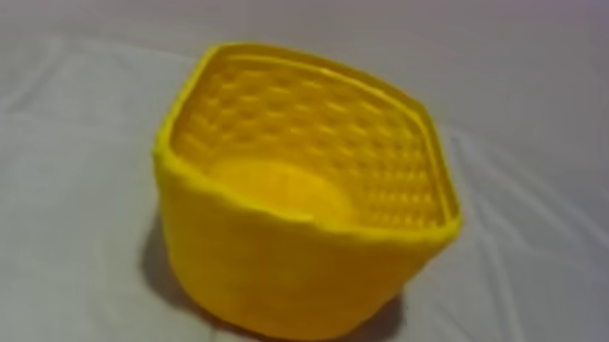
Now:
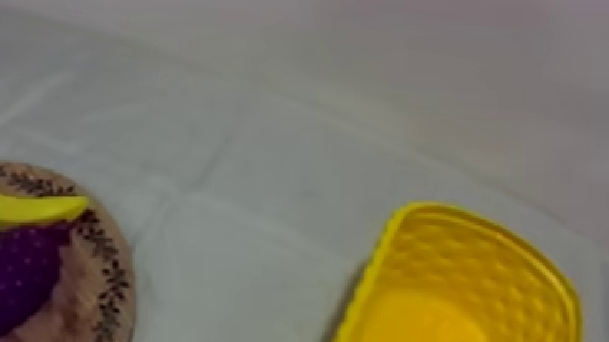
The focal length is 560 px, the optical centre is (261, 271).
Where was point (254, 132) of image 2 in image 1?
[71, 66]
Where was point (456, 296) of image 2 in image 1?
[297, 155]
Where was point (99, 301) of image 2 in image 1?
out of view
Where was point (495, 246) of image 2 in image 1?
[321, 83]
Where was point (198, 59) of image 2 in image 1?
[14, 25]
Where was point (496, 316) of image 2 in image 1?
[345, 163]
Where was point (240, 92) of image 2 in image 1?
[55, 42]
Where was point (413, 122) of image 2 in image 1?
[226, 39]
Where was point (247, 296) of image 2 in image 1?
[76, 181]
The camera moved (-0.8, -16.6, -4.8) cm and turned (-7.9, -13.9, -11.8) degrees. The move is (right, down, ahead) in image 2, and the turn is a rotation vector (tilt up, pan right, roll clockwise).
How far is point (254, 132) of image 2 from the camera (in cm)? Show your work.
Same point in image 1: (71, 66)
Lens distortion: too large to triangulate
Estimated depth ≈ 57.5 cm
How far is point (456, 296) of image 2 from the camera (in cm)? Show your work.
Same point in image 1: (297, 155)
Lens distortion: too large to triangulate
Estimated depth ≈ 48.3 cm
